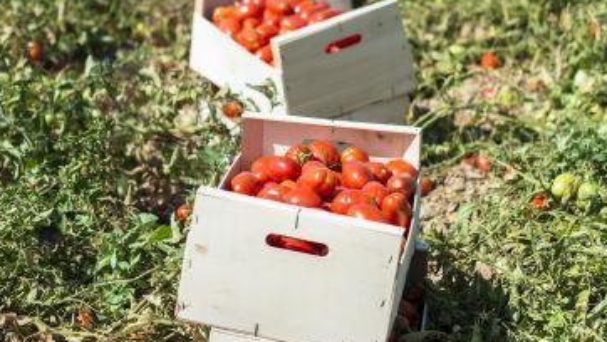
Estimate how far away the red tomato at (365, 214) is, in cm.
363.6
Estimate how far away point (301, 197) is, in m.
3.749
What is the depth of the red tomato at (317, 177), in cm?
386.9
